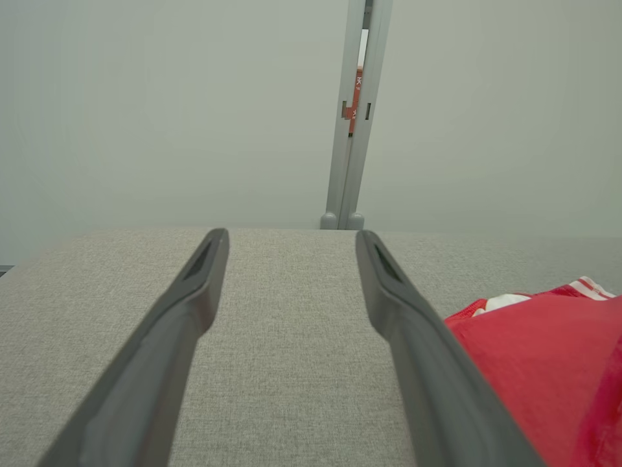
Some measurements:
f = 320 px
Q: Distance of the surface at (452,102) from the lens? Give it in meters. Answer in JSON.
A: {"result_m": 0.691}
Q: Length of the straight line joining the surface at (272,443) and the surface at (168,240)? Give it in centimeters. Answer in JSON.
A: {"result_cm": 27.6}
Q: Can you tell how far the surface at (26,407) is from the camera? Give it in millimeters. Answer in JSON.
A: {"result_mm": 188}
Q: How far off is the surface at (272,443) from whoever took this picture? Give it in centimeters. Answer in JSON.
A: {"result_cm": 19.0}
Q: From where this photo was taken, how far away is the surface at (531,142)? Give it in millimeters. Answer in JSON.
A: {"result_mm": 761}
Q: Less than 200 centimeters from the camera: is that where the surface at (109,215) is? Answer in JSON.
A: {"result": true}
